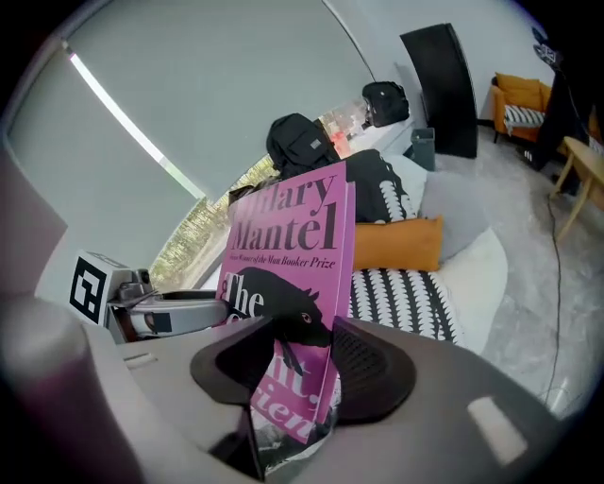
please estimate depth for the point at (213, 194)
Tell me briefly.
About 67.5 cm.
Tell me: the point at (304, 240) or the point at (413, 279), which is nearer the camera? Tell me briefly.
The point at (304, 240).
How far off is the point at (355, 178) from whoever took this picture? Tell me briefly.
About 47.9 cm.
Depth of the point at (283, 343) from the viewer? Tell me briefly.
Roughly 10.0 cm from the viewpoint.
The point at (403, 327) from the point at (413, 279), distance? Tell me briefly.
Somewhere around 15.9 cm.
quick q: the point at (403, 327) under 26 cm from the cam? Write 1 for yes and 0 for no.
0
If I'm looking through this camera, how far away is the point at (342, 349)? Tell me briefly.
Around 7.6 cm.
